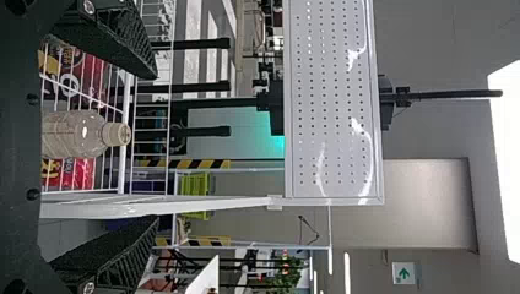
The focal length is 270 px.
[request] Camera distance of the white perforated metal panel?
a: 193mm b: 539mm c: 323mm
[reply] b: 539mm
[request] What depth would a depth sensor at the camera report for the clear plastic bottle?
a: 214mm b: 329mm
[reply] b: 329mm
